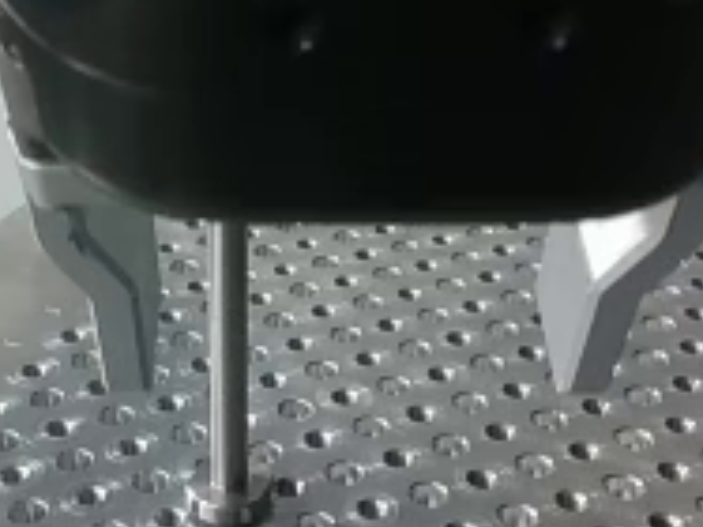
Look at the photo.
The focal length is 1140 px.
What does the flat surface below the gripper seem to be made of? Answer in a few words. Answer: Shiny metal
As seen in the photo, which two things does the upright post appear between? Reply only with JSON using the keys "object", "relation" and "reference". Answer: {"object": "upright post", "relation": "between", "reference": "the two gripper fingers"}
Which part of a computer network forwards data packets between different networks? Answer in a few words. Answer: A router
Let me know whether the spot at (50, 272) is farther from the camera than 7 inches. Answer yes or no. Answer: yes
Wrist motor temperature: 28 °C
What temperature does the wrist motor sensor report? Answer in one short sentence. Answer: The wrist motor sensor reports 28 °C.
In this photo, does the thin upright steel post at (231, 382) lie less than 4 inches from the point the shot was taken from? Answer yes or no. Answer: no
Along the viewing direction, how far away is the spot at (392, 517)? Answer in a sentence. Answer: I'd say 10.0 inches.
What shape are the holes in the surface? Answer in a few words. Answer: Round
